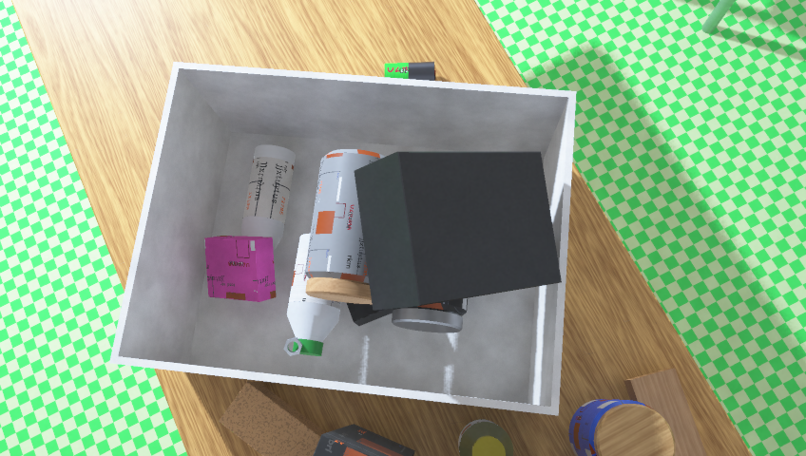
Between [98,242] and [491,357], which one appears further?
[98,242]

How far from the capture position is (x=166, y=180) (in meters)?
0.660

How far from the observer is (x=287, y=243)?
2.575 feet

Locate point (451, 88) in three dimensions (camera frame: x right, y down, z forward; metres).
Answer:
(0.047, -0.135, 0.639)

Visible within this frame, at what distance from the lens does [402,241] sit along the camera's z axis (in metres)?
0.509

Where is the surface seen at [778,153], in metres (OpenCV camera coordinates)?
(0.847, -0.168, 1.486)

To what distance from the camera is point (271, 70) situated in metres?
0.656

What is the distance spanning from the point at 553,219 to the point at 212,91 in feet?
1.263

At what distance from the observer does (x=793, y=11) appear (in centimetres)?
156.7

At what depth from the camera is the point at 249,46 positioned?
2.808ft

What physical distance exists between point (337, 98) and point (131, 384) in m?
1.047

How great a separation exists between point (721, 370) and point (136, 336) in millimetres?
1206

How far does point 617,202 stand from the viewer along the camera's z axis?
1.483 metres

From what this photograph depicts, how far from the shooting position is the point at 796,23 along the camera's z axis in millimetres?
1560

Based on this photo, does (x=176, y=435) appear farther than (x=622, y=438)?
Yes

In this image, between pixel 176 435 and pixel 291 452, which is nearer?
pixel 291 452

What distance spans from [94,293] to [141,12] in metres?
0.847

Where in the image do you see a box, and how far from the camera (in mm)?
(270, 423), 691 mm
